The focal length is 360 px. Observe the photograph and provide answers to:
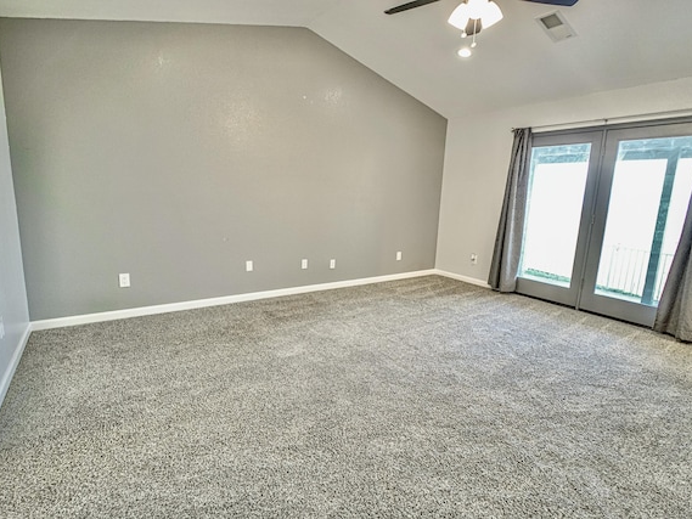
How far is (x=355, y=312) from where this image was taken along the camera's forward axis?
12.7 feet

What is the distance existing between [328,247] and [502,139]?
107 inches

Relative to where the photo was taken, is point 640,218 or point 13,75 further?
point 640,218

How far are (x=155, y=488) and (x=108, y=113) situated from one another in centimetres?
309

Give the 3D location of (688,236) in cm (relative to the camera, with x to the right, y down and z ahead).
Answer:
(307, -21, 315)

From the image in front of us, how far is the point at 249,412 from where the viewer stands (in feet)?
6.93

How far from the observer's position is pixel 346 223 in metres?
4.76

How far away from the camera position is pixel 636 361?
286cm

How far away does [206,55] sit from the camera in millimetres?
3562

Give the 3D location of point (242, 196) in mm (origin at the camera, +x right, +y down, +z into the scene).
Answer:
(-1119, -687, 3975)

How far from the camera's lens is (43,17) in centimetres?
294

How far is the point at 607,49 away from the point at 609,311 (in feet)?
8.49

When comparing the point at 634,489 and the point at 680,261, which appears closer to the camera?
the point at 634,489

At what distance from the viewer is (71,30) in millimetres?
3037

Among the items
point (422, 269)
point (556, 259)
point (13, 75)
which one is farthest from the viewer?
point (422, 269)

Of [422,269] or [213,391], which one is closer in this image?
[213,391]

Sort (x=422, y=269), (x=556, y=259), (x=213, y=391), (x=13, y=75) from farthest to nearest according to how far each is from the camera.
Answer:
(x=422, y=269) > (x=556, y=259) > (x=13, y=75) > (x=213, y=391)

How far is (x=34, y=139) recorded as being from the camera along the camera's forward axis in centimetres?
303

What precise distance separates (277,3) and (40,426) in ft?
11.9

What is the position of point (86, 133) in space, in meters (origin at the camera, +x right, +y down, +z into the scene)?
(-2.24, -1.09, 3.20)

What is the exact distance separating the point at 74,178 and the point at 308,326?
2415 mm

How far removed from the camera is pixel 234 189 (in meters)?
3.91

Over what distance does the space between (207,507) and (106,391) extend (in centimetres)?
127
